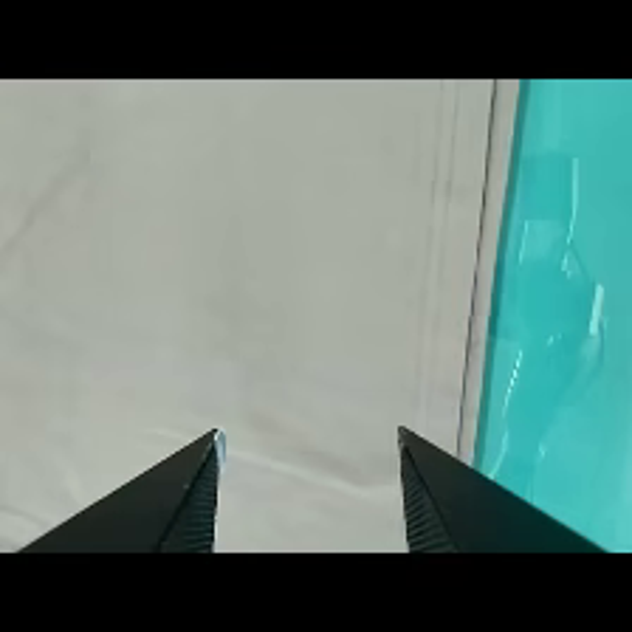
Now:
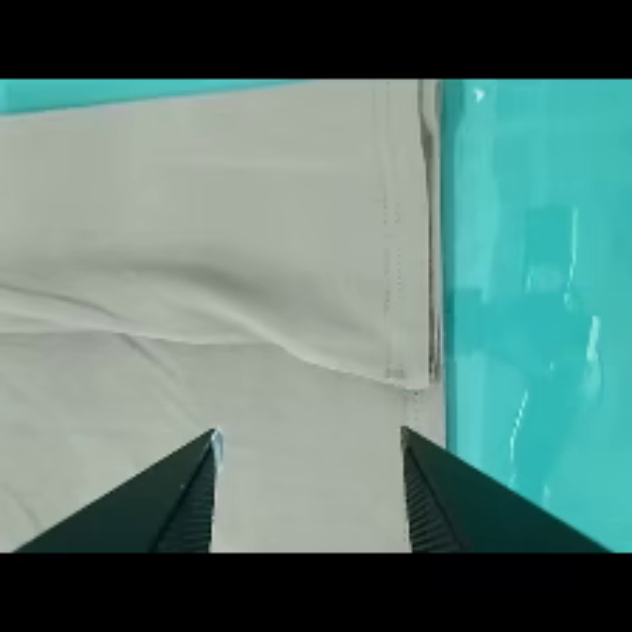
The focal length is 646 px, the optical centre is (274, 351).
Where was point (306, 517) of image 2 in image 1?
[324, 426]
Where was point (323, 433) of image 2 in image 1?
[350, 330]
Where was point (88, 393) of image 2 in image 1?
[81, 280]
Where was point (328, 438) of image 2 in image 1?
[356, 337]
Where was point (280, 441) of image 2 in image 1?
[300, 339]
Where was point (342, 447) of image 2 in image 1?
[372, 347]
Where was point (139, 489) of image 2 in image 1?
on the gripper
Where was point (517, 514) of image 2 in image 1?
on the gripper
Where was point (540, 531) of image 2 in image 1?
on the gripper
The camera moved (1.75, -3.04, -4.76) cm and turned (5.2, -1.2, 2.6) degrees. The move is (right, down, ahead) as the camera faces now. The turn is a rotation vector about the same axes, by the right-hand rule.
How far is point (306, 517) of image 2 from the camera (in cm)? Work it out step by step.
In image 1: (324, 426)
Lens distortion: small
With the camera's turn undone = (324, 426) rotated by (-5.2, 1.2, -2.6) degrees = (343, 484)
Parallax in x = 343 − 306 = 37 px
Pixels from centre = 343 − 274 = 69 px
Depth = (focal length × move right − pixels from centre × move ahead) / parallax = (646 × 1.75 − 69 × (-4.76)) / 37 = (1130.5 − (-328.44)) / 37 = 1458.94 / 37 = 39.4 cm
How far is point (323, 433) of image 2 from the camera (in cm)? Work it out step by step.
In image 1: (350, 330)
Lens distortion: small
With the camera's turn undone = (350, 330) rotated by (-5.2, 1.2, -2.6) degrees = (364, 385)
Parallax in y = 385 − 433 = -48 px
Pixels from centre = 385 − 351 = 34 px
Depth = (focal length × move down − pixels from centre × move ahead) / parallax = (646 × (-3.04) − 34 × (-4.76)) / (-48) = (-1963.84 − (-161.84)) / (-48) = -1802 / (-48) = 37.5 cm
